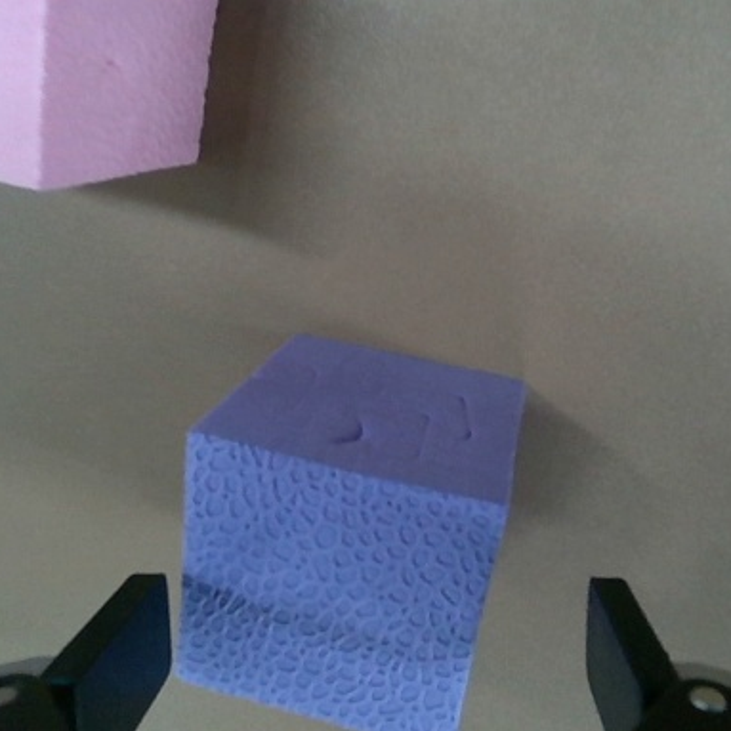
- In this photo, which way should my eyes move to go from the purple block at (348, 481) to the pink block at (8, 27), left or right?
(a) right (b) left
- b
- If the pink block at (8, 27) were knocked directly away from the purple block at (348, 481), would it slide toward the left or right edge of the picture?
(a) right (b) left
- b
